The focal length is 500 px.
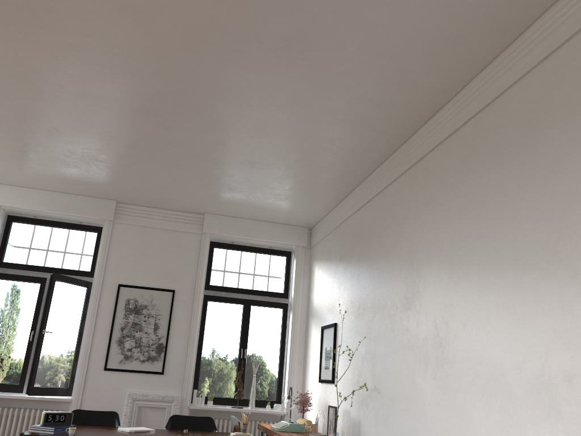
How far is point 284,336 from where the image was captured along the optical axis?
8679 mm

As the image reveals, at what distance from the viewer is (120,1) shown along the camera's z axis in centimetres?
376

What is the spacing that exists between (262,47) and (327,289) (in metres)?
4.36

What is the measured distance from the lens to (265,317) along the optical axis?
28.6 ft

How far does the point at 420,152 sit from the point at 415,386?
2.32m

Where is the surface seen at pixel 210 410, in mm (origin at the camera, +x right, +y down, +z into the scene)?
(-1267, 2879, 7998)

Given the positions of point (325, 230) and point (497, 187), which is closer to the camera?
point (497, 187)

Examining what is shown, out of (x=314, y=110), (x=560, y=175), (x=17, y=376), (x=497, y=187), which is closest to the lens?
(x=560, y=175)

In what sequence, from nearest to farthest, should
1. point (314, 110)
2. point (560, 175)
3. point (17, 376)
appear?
point (560, 175), point (314, 110), point (17, 376)

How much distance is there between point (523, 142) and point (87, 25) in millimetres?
3493

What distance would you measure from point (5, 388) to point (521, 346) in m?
7.24

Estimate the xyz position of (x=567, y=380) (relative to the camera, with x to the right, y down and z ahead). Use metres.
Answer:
(1.62, 0.89, 2.96)

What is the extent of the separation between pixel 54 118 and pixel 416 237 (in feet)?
13.6

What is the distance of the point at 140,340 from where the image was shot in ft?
25.7

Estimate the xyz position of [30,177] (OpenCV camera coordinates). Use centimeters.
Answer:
(-387, -76, 749)

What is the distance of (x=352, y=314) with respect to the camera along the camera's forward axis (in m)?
6.52

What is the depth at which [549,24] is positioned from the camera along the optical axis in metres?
3.50

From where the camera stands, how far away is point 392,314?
536cm

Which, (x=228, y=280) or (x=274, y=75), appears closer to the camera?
(x=274, y=75)

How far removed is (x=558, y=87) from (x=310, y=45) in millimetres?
1867

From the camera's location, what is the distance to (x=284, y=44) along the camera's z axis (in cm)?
411

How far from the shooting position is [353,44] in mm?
4047

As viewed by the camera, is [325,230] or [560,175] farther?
[325,230]
